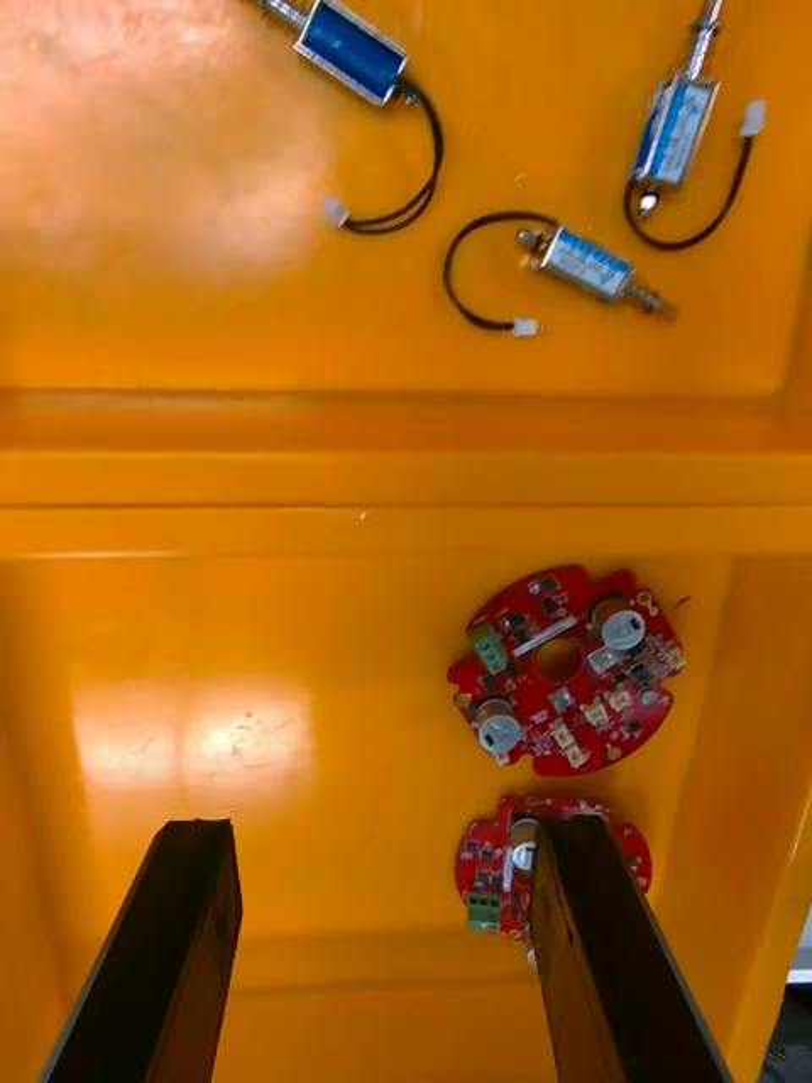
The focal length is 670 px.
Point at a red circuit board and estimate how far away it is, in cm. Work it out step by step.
Location: (565, 670)
Edges: (473, 728), (664, 613)
Apparent span = sqrt((664 - 473)**2 + (728 - 613)**2) = 223 px
True span ~ 9.0 cm
Depth = focal length * true span / apparent span = 670 * 9.0 / 223 = 27.0 cm
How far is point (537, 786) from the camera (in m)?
0.301
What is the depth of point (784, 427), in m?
0.220
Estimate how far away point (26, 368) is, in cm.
22.6
